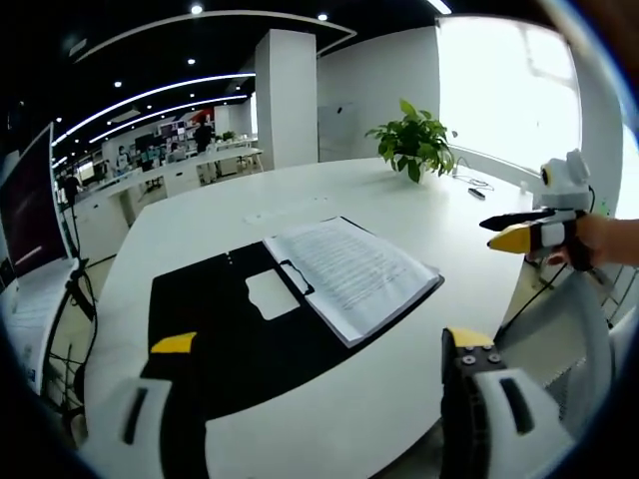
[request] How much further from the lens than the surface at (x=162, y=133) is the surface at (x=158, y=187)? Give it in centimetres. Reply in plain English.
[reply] Looks like 70.3 cm.
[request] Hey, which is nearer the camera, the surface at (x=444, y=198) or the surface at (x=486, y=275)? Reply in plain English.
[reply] Going with the surface at (x=486, y=275).
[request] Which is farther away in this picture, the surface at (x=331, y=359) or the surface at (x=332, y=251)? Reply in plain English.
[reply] The surface at (x=332, y=251).
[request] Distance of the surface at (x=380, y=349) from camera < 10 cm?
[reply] no
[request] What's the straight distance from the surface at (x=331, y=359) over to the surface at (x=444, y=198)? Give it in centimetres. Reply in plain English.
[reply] ~75.4 cm
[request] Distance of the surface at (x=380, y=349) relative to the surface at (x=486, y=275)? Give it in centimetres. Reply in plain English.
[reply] Roughly 28.7 cm.
